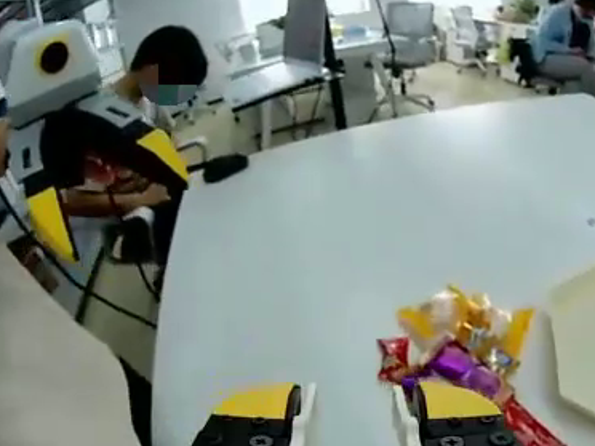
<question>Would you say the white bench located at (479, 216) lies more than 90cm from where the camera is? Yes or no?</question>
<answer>No</answer>
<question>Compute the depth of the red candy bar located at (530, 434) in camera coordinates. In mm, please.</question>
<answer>Approx. 175mm</answer>
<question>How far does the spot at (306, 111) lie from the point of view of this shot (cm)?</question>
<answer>Approx. 315cm</answer>
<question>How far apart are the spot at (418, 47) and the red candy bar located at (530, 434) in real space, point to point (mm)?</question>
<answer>Approx. 2667mm</answer>
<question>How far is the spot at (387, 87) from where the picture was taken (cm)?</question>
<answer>Approx. 209cm</answer>
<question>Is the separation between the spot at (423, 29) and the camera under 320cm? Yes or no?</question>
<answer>Yes</answer>
